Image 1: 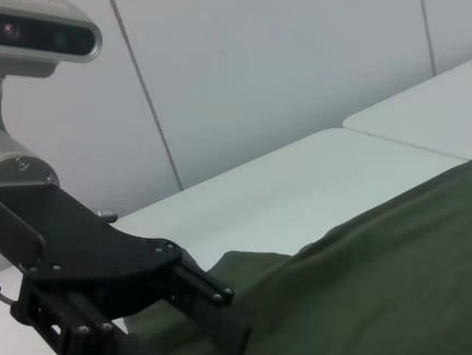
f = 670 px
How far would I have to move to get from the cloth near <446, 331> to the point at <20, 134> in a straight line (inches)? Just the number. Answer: 19.9
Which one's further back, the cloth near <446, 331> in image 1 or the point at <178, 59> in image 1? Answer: point at <178, 59> in image 1
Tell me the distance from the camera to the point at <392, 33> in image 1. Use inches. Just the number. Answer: 35.5
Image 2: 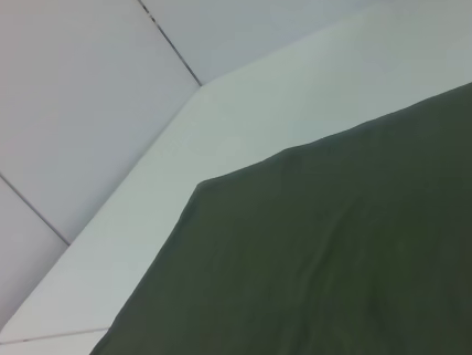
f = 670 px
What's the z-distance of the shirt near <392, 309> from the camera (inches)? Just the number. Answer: 16.8
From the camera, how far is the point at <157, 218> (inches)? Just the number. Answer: 32.7
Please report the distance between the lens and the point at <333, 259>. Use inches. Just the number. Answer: 20.3
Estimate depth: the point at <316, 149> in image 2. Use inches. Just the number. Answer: 27.6
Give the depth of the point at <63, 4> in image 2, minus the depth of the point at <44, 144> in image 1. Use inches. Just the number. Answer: 11.3
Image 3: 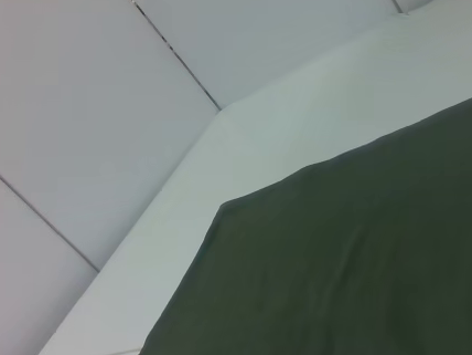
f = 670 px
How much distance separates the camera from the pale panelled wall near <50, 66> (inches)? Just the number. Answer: 40.2
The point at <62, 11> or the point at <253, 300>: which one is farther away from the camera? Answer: point at <62, 11>
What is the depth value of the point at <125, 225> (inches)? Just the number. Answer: 41.4
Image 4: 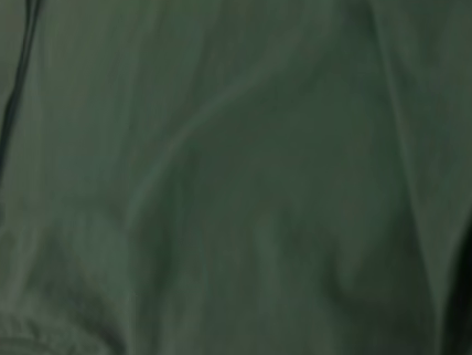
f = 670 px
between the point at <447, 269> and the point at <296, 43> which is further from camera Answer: point at <296, 43>
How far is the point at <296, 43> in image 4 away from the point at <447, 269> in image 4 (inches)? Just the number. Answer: 4.7
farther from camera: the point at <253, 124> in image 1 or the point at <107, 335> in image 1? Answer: point at <253, 124> in image 1
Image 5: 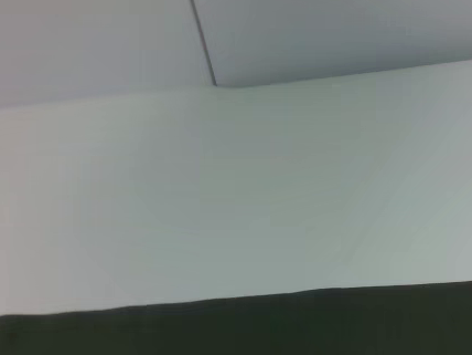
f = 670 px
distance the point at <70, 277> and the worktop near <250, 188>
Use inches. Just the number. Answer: 6.9
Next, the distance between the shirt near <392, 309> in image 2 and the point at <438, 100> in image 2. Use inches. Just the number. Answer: 10.4
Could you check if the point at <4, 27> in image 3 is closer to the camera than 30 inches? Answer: No.
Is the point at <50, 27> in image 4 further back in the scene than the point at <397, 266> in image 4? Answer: Yes.
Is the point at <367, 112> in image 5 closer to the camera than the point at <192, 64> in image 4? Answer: No.
